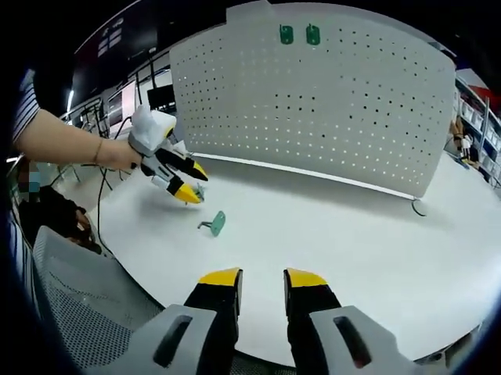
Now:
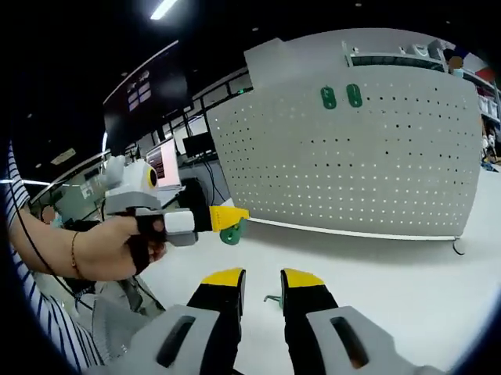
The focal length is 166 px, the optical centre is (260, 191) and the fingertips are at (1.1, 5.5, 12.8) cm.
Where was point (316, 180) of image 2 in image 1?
[275, 120]
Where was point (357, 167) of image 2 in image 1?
[315, 103]
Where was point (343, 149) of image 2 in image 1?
[298, 82]
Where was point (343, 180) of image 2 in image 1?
[302, 118]
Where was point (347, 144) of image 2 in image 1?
[303, 77]
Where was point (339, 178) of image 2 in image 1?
[297, 113]
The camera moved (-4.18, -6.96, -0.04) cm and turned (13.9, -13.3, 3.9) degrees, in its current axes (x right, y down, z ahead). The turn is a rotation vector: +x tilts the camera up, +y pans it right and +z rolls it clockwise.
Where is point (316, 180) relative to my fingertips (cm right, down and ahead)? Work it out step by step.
In image 1: (275, 120)
Lens distortion: too large to triangulate
Depth ≈ 35.3 cm
Right of the camera ≈ 12.5 cm
Down from the camera ≈ -2.4 cm
From the fingertips = (right, down, depth) - fingertips = (12.5, -2.4, 35.3) - (1.1, 5.5, 12.8) = (11.4, -7.9, 22.5) cm
If I closed now, would that point be between the fingertips? no
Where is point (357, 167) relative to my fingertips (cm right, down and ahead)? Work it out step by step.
In image 1: (315, 103)
Lens distortion: too large to triangulate
Depth ≈ 28.7 cm
Right of the camera ≈ 19.3 cm
Down from the camera ≈ -4.8 cm
From the fingertips = (right, down, depth) - fingertips = (19.3, -4.8, 28.7) - (1.1, 5.5, 12.8) = (18.2, -10.3, 15.9) cm
If I closed now, would that point be between the fingertips? no
